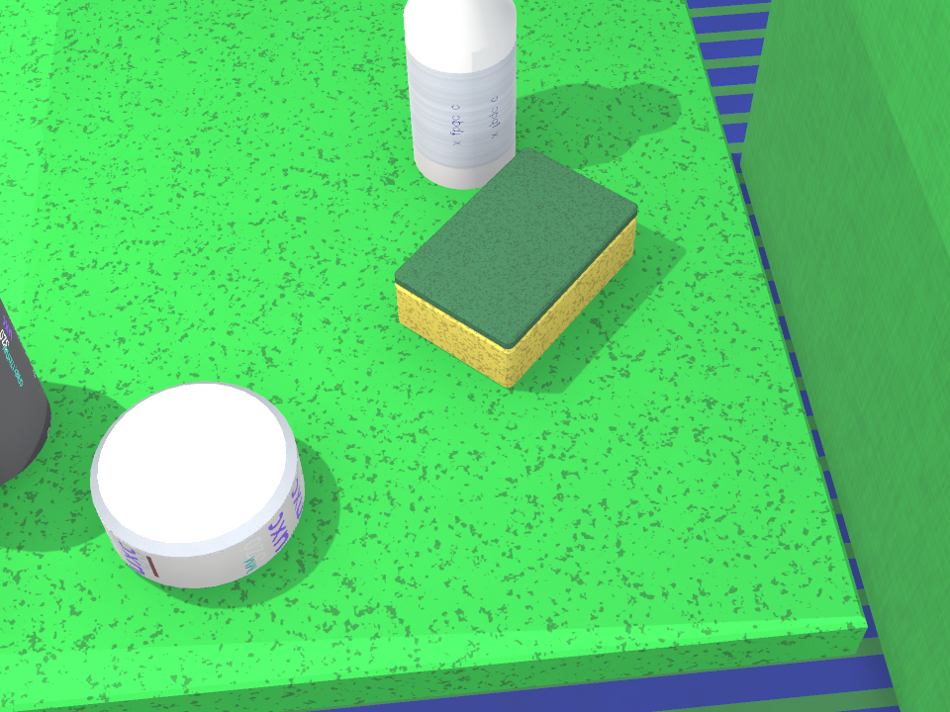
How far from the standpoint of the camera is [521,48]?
2.506ft

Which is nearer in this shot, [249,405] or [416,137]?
[249,405]

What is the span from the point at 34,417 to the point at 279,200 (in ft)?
0.573

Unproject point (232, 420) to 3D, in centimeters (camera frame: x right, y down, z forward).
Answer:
(-10.1, 2.7, 57.8)

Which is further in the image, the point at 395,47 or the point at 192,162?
the point at 395,47

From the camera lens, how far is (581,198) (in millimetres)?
648

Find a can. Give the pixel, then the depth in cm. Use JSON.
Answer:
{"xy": [198, 484], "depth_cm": 56.0}

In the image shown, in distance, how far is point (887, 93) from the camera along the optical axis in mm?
1159

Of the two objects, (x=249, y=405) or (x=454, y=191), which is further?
(x=454, y=191)

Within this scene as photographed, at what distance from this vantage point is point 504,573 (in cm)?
57.3

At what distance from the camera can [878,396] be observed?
124.9 cm

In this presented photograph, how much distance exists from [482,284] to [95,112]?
10.19 inches

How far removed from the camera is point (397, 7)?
2.580 feet

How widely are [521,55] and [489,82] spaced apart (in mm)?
119

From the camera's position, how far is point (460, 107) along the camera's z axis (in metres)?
0.656

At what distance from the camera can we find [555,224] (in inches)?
25.13

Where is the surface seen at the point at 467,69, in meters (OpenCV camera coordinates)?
(-0.003, -0.132, 0.638)

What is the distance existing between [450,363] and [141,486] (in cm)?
15.4
